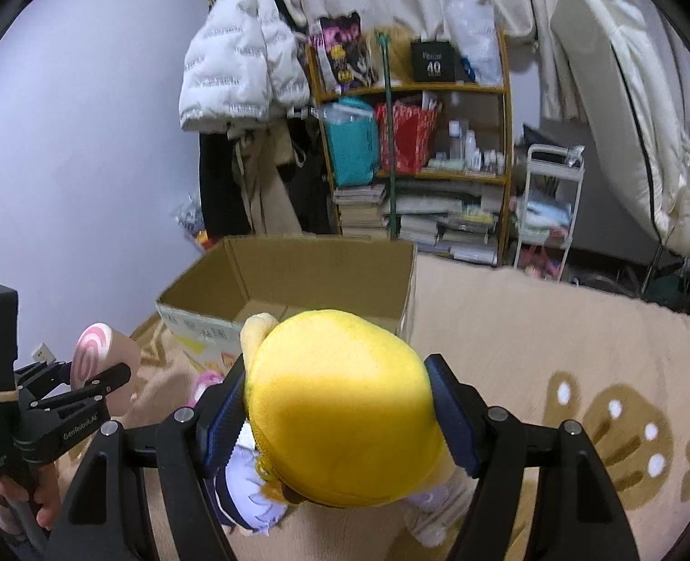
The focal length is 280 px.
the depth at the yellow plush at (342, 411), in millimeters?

Maybe 86 mm.

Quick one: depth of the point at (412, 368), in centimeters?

Roughly 10.0 cm from the viewpoint.

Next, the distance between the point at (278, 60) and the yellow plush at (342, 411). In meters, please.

Estimated: 1.004 m.

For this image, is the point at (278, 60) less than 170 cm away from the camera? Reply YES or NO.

YES.

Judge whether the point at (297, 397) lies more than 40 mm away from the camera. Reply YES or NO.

YES.

